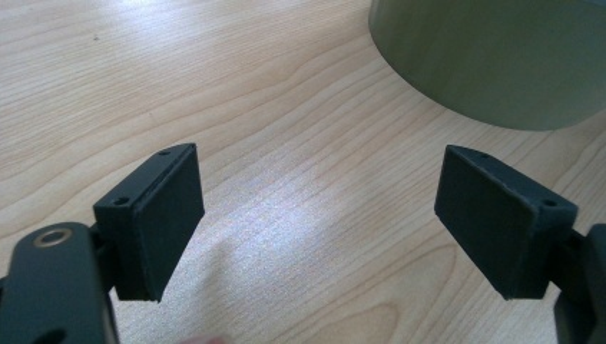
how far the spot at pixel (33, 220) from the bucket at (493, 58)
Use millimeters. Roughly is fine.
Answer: 211 mm
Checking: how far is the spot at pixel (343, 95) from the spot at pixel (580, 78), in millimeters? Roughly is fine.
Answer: 109 mm
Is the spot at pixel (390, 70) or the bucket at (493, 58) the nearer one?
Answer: the bucket at (493, 58)
